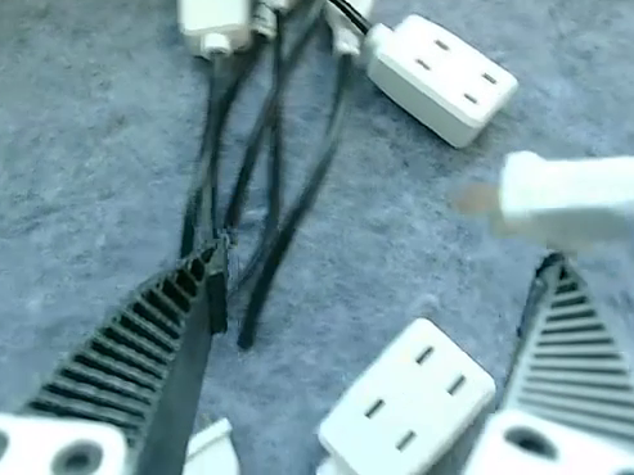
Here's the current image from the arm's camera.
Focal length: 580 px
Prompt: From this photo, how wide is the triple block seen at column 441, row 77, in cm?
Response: About 3.1 cm.

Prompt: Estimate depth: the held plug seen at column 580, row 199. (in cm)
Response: I'd estimate 9.2 cm.

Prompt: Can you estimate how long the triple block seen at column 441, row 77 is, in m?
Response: 0.054 m end to end.

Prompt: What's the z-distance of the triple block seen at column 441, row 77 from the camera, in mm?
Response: I'd say 207 mm.

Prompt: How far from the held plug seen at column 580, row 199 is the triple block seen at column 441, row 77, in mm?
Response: Around 122 mm.

